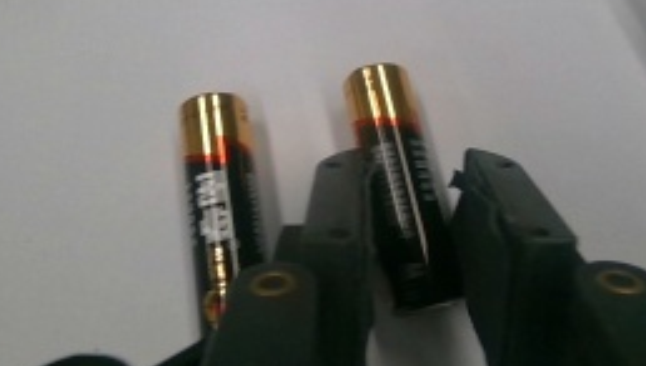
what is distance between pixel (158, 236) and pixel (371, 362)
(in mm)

about 50 millimetres

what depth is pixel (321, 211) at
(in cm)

about 7.8 centimetres

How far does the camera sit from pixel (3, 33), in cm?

about 13.6 centimetres

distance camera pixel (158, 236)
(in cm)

about 11.6 centimetres

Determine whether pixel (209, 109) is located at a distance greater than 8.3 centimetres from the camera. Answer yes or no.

yes

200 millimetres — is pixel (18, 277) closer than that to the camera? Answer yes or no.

yes

